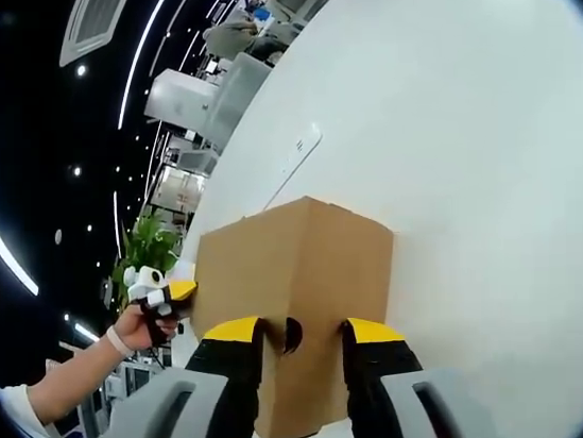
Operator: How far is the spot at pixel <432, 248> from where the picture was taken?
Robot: Somewhere near 5.4 in.
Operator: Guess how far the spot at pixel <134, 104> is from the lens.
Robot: 143.1 in, roughly.
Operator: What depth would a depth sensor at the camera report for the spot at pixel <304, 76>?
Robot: Its depth is about 16.6 in.
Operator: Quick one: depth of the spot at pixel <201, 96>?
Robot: It's roughly 153.8 in from the lens.
